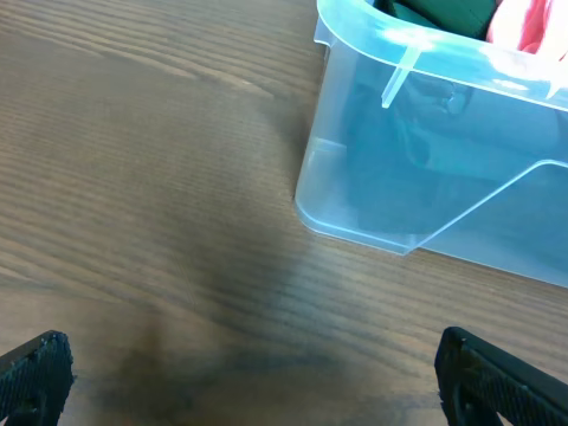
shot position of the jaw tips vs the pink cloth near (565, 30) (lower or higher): Lower.
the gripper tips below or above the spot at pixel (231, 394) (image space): Above.
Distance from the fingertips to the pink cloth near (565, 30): 18cm.
